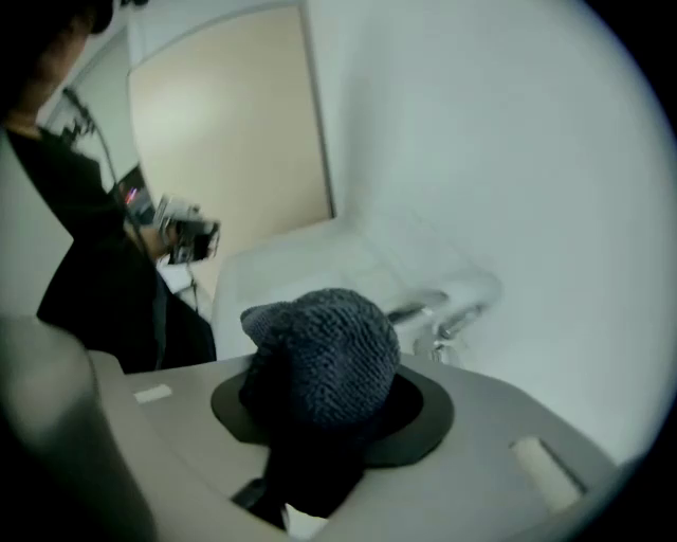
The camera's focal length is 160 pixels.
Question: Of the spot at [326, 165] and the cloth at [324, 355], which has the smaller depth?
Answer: The cloth at [324, 355].

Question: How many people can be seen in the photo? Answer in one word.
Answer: One

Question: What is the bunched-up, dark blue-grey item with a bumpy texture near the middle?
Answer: a cloth

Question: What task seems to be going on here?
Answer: cleaning or wiping

